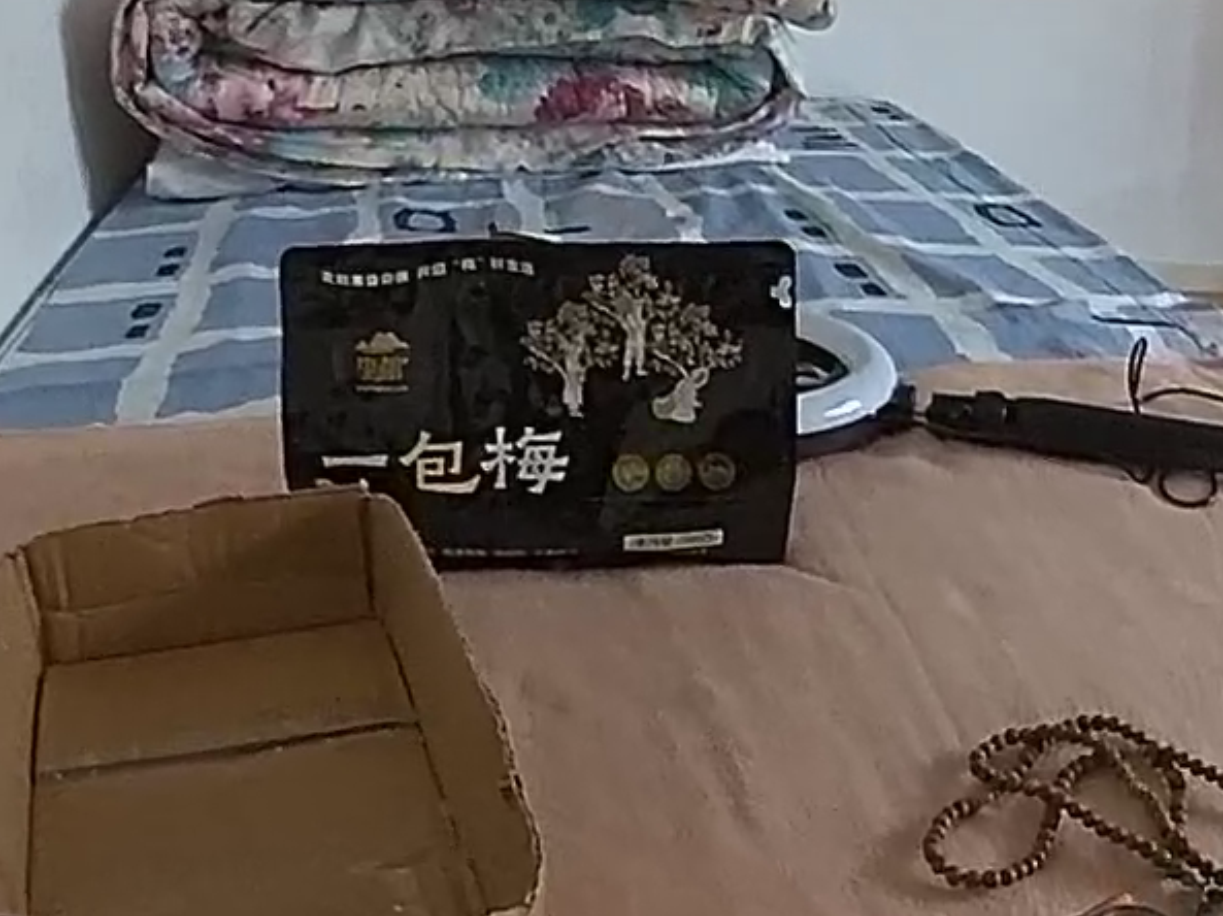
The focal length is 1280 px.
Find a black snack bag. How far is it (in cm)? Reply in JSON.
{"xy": [541, 397], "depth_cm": 57.5}
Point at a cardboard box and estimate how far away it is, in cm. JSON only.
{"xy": [232, 760], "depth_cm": 47.0}
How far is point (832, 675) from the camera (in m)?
0.53
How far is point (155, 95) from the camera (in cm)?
115.1
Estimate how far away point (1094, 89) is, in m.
1.79
